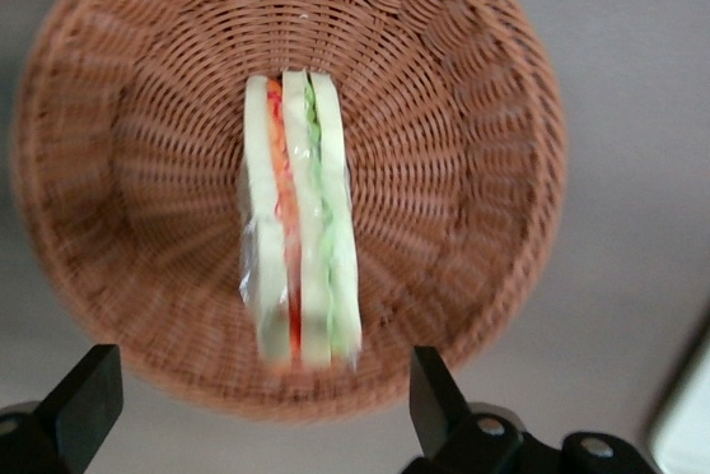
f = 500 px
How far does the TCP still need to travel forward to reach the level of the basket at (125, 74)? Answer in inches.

5.6 inches

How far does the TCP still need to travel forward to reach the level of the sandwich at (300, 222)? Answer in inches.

2.7 inches

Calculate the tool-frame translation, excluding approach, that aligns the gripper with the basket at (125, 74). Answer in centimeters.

Left 9.2 centimeters, up 10.1 centimeters

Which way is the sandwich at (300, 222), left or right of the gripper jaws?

Right

